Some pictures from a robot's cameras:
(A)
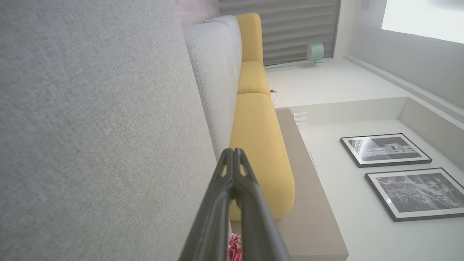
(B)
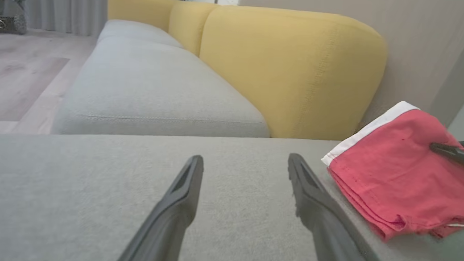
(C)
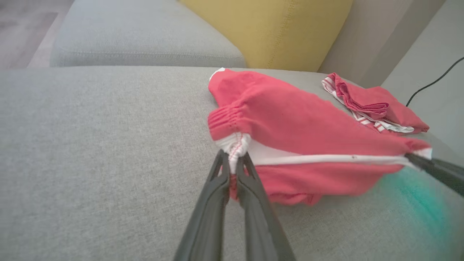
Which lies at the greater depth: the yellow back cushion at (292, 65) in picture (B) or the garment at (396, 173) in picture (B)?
the yellow back cushion
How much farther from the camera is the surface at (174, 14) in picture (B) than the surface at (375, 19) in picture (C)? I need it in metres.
1.70 metres
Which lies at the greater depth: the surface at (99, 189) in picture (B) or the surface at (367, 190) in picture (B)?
the surface at (367, 190) in picture (B)
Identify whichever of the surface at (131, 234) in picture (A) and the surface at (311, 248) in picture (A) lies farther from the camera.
the surface at (311, 248) in picture (A)
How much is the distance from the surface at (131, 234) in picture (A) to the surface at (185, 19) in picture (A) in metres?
about 1.64 metres
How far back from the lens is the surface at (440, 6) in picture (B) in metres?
about 0.58 metres
